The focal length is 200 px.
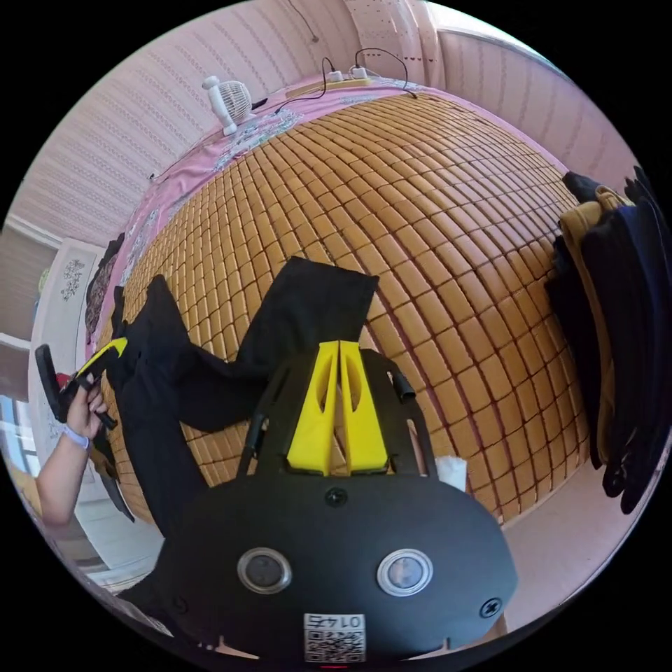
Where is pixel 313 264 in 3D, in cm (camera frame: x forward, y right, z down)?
(27.8, -3.1, -11.6)

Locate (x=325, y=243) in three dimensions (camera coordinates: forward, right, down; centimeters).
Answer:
(27.8, -1.3, -15.0)

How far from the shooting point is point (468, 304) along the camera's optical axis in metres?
0.21

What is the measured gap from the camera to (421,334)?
22.1 cm

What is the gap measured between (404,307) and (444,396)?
11.7 cm

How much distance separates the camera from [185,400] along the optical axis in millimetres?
307

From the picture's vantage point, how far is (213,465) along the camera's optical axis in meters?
0.28

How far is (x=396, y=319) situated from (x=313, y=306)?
0.11 metres

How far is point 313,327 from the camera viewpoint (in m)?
0.26

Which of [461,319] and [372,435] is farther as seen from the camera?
[461,319]

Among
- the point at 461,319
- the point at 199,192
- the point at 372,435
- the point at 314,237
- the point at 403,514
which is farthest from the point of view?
the point at 199,192

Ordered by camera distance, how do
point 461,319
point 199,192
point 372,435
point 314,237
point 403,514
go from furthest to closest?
1. point 199,192
2. point 314,237
3. point 461,319
4. point 372,435
5. point 403,514

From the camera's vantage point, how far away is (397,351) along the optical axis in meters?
0.23

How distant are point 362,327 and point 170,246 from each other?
2.162 feet

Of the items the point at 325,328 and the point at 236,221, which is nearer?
the point at 325,328

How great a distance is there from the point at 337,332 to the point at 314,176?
334 mm

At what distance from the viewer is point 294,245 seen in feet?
0.97

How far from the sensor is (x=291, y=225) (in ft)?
1.00

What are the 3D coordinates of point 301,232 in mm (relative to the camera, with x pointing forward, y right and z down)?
(296, -55, -184)

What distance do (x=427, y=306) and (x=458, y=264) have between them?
0.08 meters

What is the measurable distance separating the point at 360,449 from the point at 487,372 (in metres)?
0.22

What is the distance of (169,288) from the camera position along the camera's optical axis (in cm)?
39.9

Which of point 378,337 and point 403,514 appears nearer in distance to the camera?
point 403,514
